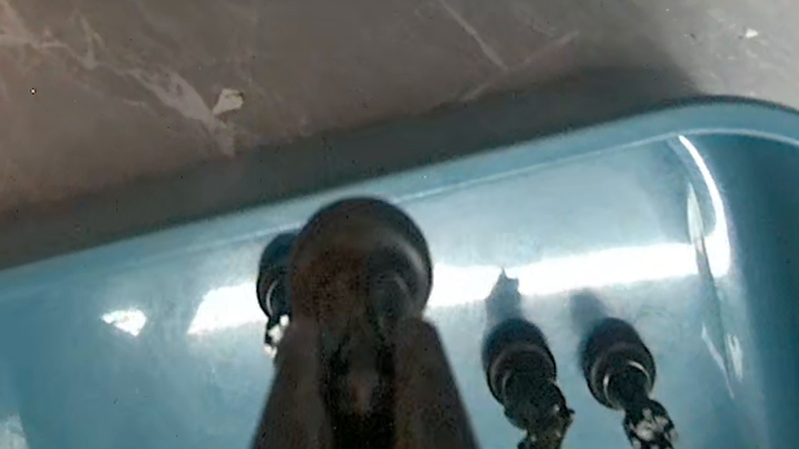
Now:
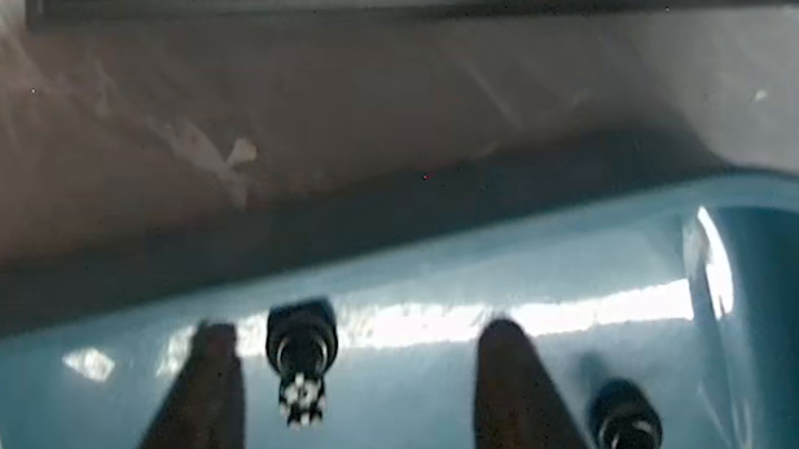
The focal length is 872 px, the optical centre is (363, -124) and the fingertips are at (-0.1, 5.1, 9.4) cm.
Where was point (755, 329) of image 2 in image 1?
[748, 267]
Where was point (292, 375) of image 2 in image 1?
[278, 315]
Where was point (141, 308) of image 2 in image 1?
[123, 244]
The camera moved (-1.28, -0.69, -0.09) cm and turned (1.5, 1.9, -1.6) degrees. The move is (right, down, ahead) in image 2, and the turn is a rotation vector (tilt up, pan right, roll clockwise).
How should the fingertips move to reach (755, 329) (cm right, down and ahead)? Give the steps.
Same point in image 1: (748, 267)
Lens distortion: small
With the camera's turn undone = (748, 267) rotated by (-1.5, -1.9, 1.6) degrees = (707, 299)
Disparity in x = 707 − 755 = -48 px
Pixels from centre = 707 − 363 = 344 px
Depth = (focal length × move right − pixels from centre × move ahead) / disparity = (872 × (-1.28) − 344 × (-0.09)) / (-48) = (-1116.16 − (-30.96)) / (-48) = -1085.2 / (-48) = 22.6 cm
Right of the camera ≈ 10.3 cm
Down from the camera ≈ 11.1 cm
Offset = (right, down, depth) − fingertips = (10.3, 11.1, 22.6) − (-0.1, 5.1, 9.4) = (10.4, 6.0, 13.2) cm
Between the fingers? no
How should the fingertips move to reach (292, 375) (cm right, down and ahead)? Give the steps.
Same point in image 1: (278, 315)
Lens distortion: small
With the camera's turn undone = (278, 315) rotated by (-1.5, -1.9, 1.6) degrees = (235, 343)
Disparity in x = 235 − 292 = -57 px
Pixels from centre = 235 − 363 = -128 px
Depth = (focal length × move right − pixels from centre × move ahead) / disparity = (872 × (-1.28) − (-128) × (-0.09)) / (-57) = (-1116.16 − 11.52) / (-57) = -1127.68 / (-57) = 19.8 cm
Right of the camera ≈ -1.6 cm
Down from the camera ≈ 10.6 cm
Offset = (right, down, depth) − fingertips = (-1.6, 10.6, 19.8) − (-0.1, 5.1, 9.4) = (-1.5, 5.5, 10.4) cm
Between the fingers? no
